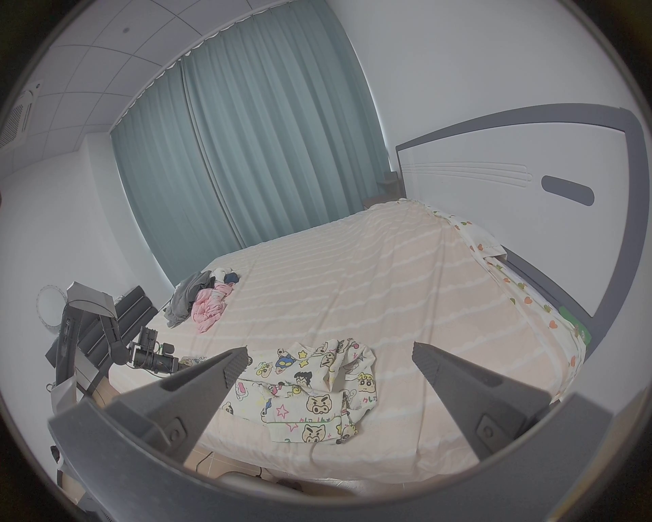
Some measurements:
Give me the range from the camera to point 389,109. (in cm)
102.4 centimetres, roughly.
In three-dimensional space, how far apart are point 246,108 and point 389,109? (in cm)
About 130.0 centimetres, straight-line.
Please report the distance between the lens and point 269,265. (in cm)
Depth: 104.0 centimetres.
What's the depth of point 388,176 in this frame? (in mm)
It's about 1459 millimetres away.
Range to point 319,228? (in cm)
I'd say 139.2 centimetres.
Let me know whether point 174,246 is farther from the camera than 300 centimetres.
No.
